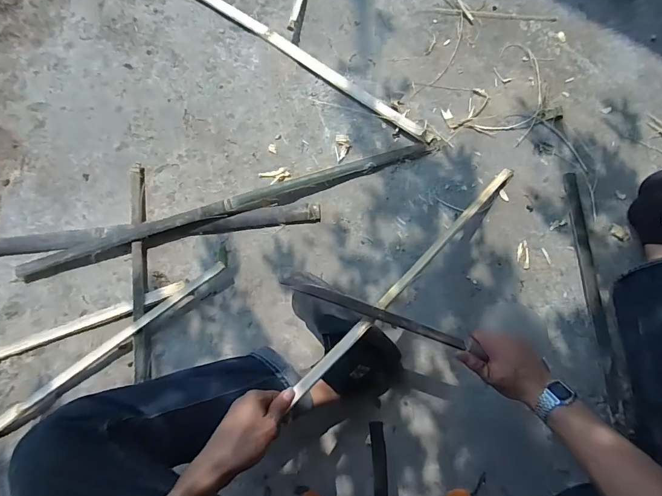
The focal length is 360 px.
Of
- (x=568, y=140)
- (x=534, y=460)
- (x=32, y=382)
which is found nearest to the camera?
(x=534, y=460)

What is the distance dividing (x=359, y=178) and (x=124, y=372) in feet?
2.154

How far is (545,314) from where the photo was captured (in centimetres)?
69.8

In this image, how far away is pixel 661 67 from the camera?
75.9 cm

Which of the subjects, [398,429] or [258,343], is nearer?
[398,429]

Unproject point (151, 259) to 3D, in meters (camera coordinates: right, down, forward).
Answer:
(-0.390, 0.023, 0.825)

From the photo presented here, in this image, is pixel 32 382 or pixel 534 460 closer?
pixel 534 460

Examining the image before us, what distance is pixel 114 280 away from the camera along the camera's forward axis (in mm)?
841

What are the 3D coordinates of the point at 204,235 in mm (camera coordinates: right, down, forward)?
(-282, -32, 832)

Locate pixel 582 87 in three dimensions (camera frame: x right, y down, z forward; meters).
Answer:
(0.589, -0.376, 0.764)

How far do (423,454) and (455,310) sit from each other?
0.283m

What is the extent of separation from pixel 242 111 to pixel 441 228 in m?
0.551

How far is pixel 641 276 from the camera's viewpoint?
23.48 inches

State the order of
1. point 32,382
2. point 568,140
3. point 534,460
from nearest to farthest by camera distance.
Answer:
point 534,460
point 568,140
point 32,382

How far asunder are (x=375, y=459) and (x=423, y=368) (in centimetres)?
21.6

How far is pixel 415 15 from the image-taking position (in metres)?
0.867

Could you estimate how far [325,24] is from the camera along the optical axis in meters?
0.893

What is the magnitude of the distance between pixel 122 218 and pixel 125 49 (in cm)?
45.7

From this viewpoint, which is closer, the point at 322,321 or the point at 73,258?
the point at 322,321

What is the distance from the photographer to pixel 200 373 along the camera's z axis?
0.639 m

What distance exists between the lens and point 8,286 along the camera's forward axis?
0.850 m

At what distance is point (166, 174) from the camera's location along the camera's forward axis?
33.87 inches

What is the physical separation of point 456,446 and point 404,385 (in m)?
0.146
